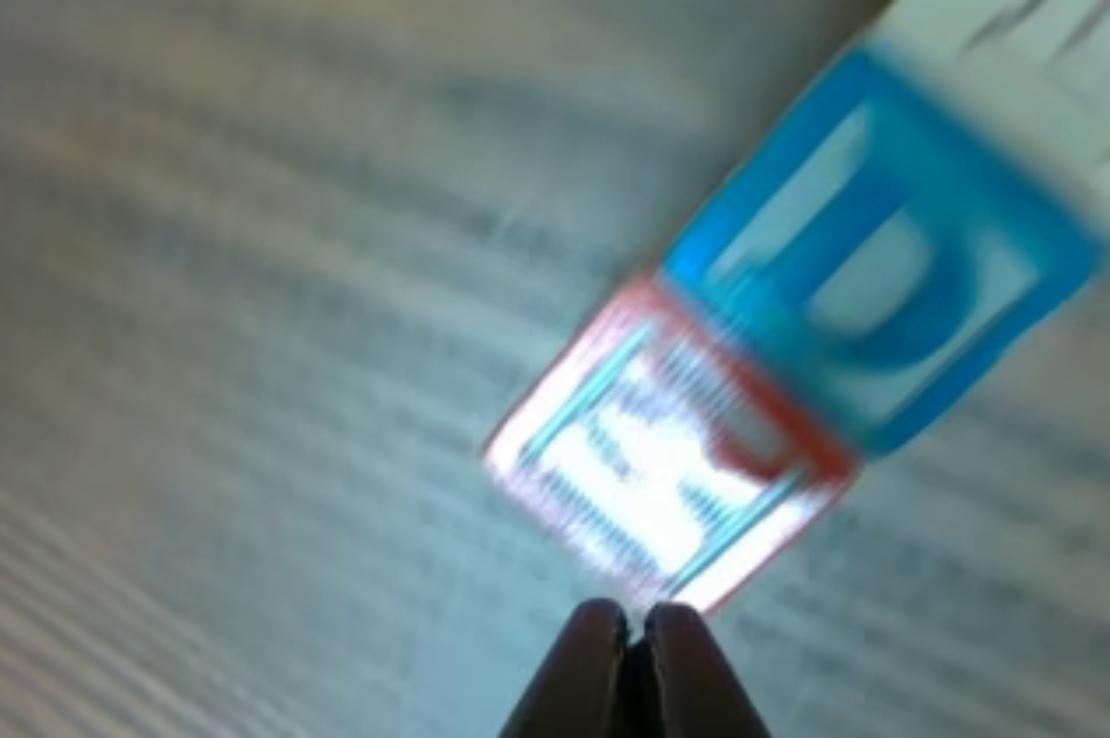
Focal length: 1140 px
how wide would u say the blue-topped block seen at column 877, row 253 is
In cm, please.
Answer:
2.9 centimetres
